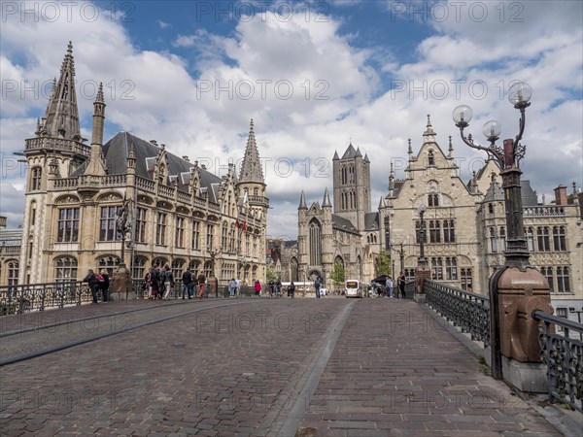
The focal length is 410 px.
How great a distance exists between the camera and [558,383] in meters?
4.89

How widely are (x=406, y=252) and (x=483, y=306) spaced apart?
36536mm

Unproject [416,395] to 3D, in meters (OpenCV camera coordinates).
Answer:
(1.64, 2.32, 5.40)

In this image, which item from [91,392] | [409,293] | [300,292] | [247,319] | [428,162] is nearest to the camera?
[91,392]

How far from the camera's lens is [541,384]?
525 centimetres

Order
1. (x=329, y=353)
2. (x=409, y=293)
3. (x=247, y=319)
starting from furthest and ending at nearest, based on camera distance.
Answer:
(x=409, y=293), (x=247, y=319), (x=329, y=353)

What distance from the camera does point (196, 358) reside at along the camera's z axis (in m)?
7.85

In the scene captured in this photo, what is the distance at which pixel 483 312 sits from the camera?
319 inches

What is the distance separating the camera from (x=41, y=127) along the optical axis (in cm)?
3778

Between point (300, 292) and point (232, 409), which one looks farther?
point (300, 292)

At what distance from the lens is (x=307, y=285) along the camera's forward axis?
71.9 meters

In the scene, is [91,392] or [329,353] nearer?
[91,392]

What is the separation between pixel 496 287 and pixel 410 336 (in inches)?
170

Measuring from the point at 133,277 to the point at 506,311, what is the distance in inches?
1147

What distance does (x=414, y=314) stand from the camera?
15.0 metres

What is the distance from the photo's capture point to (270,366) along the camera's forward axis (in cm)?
727

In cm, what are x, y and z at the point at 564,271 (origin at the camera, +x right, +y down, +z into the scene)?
(2504, 487, 3791)

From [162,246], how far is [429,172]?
28.2 meters

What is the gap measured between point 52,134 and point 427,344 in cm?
3889

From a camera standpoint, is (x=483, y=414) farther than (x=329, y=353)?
No

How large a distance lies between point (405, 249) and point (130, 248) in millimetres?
27368

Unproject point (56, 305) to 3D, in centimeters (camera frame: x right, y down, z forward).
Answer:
(-1043, 387, 1834)

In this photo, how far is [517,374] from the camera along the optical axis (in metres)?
5.42
